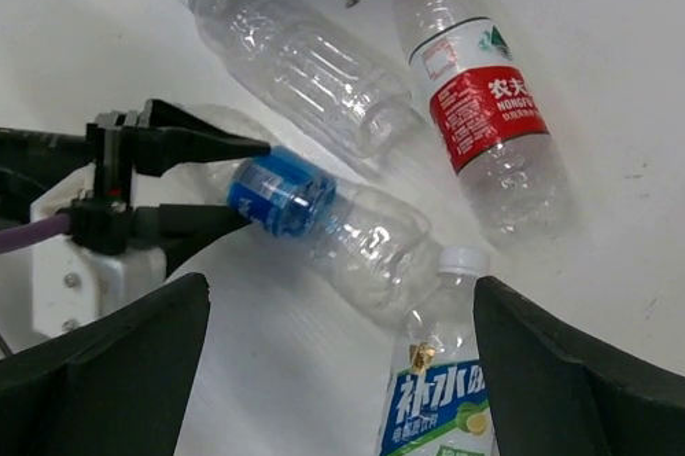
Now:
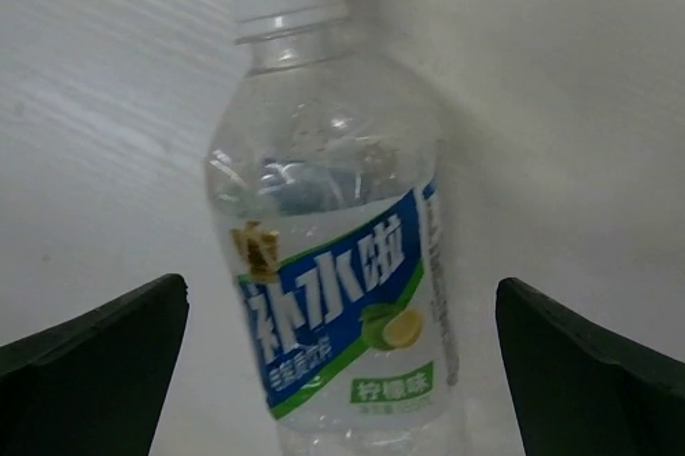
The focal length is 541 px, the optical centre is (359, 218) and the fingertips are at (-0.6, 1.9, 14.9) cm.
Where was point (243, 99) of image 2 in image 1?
[430, 294]
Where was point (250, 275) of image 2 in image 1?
[411, 369]
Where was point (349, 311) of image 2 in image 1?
[454, 402]
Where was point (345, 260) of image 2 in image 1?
[462, 373]
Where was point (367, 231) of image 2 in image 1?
[476, 363]
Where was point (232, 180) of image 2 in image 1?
[418, 322]
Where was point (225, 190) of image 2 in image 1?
[412, 328]
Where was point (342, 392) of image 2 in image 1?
[432, 451]
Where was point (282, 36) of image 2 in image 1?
[458, 275]
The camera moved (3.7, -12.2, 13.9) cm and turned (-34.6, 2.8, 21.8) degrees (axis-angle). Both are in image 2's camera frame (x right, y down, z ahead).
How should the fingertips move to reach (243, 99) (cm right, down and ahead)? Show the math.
In image 1: (430, 294)
Lens distortion: small
Without the rotation = (430, 294) rotated by (34.6, -2.8, -21.8) degrees = (368, -76)
Shift in y = -76 - 99 = -175 px
Pixels from centre = -76 - 218 = -294 px
Depth = (focal length × move down - pixels from centre × move ahead) / shift = (541 × (-12.2) - (-294) × 13.9) / (-175) = (-6600.2 - (-4086.6)) / (-175) = -2513.6 / (-175) = 14.4 cm
Right of the camera = (x - centre x) × depth / focal length = (243 - 359) × 14.4 / 541 = -3.1 cm
Down from the camera = (y - centre y) × depth / focal length = (99 - 218) × 14.4 / 541 = -3.2 cm
From the fingertips = (right, down, depth) - fingertips = (-3.1, -3.2, 14.4) - (-0.6, 1.9, 14.9) = (-2.5, -5.1, -0.5) cm
Between the fingers? no
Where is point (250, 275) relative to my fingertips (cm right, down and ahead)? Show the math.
In image 1: (411, 369)
Lens distortion: small
Without the rotation = (411, 369) rotated by (34.6, -2.8, -21.8) degrees = (374, 13)
Shift in y = 13 - 275 = -262 px
Pixels from centre = 13 - 218 = -205 px
Depth = (focal length × move down - pixels from centre × move ahead) / shift = (541 × (-12.2) - (-205) × 13.9) / (-262) = (-6600.2 - (-2849.5)) / (-262) = -3750.7 / (-262) = 14.3 cm
Right of the camera = (x - centre x) × depth / focal length = (250 - 359) × 14.3 / 541 = -2.9 cm
Down from the camera = (y - centre y) × depth / focal length = (275 - 218) × 14.3 / 541 = 1.5 cm
From the fingertips = (right, down, depth) - fingertips = (-2.9, 1.5, 14.3) - (-0.6, 1.9, 14.9) = (-2.3, -0.4, -0.6) cm
Between the fingers? maybe
